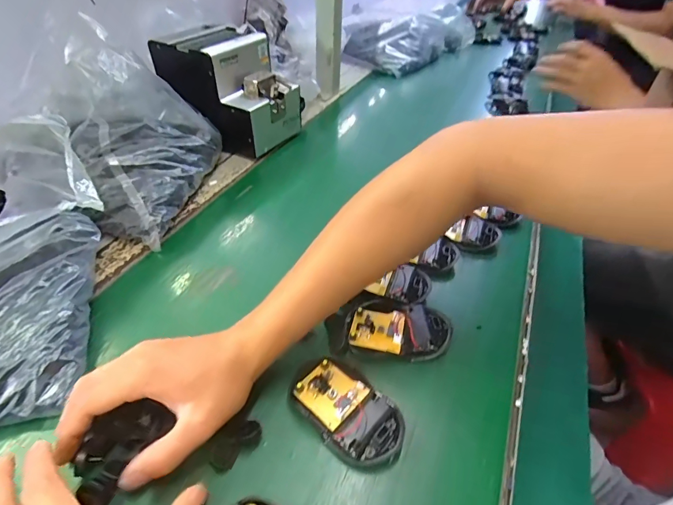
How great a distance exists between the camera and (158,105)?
486 mm

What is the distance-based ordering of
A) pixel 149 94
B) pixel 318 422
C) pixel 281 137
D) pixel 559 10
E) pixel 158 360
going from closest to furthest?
1. pixel 158 360
2. pixel 318 422
3. pixel 149 94
4. pixel 281 137
5. pixel 559 10

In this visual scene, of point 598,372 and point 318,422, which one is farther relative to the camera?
point 598,372

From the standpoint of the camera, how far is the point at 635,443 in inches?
27.97

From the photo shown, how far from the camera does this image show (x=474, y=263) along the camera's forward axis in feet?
1.460

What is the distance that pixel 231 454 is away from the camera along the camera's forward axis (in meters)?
0.275

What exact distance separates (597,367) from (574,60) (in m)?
0.629

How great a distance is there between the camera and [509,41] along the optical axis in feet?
3.968

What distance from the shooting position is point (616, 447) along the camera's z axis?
736 mm

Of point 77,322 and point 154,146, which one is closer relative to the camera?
point 77,322

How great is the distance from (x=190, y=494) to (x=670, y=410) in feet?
2.649

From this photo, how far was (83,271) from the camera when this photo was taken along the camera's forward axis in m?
0.369

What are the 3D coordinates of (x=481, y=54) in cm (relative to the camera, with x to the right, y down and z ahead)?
(43.3, -59.2, 113.8)

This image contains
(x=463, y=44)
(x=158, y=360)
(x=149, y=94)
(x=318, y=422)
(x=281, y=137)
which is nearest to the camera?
(x=158, y=360)

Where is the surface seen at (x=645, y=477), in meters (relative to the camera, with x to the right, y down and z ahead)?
(0.595, 0.432, 0.732)

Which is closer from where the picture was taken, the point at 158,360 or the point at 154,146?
the point at 158,360

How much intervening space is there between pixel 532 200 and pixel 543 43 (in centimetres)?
139.0

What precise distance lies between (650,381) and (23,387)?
0.891m

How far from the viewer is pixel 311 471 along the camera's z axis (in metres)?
0.274

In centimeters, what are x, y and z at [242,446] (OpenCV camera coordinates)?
(-6.9, 14.2, 28.0)

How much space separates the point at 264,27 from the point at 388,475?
91.5 centimetres

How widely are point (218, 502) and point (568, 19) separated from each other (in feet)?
6.571

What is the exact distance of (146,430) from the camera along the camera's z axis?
27.7 cm
